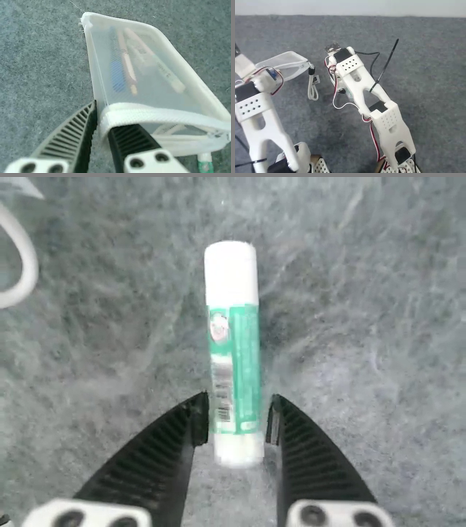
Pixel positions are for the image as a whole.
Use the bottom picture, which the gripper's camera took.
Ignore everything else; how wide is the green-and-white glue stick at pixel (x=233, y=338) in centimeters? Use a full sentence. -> The green-and-white glue stick at pixel (x=233, y=338) is approximately 1.9 cm in width.
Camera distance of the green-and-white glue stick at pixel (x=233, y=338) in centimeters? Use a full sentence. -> The camera's distance to the green-and-white glue stick at pixel (x=233, y=338) comes out to 12.4 cm.
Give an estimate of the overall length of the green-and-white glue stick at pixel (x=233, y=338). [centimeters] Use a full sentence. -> In real life, the green-and-white glue stick at pixel (x=233, y=338) is about 8.3 cm long.
